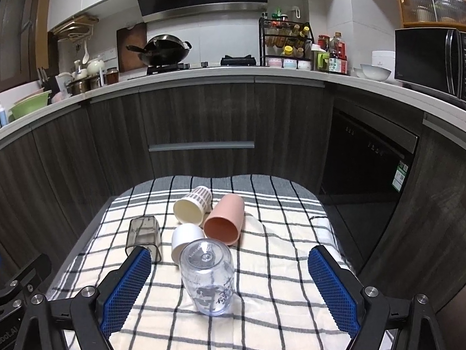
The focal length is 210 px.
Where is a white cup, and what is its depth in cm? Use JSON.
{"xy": [186, 233], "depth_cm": 36.1}
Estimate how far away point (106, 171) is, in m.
1.19
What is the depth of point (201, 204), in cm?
45.5
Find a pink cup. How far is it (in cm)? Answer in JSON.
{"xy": [223, 224], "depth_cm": 42.0}
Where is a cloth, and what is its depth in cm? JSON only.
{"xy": [279, 342], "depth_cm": 23.7}
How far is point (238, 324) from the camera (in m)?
0.27
